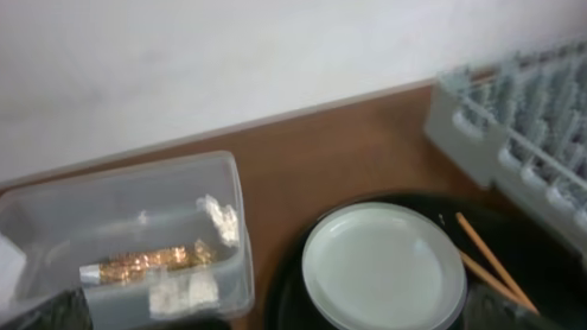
Which is farther out, pixel (49, 88) or pixel (173, 284)? Return JSON.
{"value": "pixel (49, 88)"}
Quick one: depth of pixel (119, 162), in centimetres? Return JSON.
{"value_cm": 69.2}
Length of the straight line joining pixel (154, 259) and pixel (241, 86), in centimetres? Return JSON.
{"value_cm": 34.3}
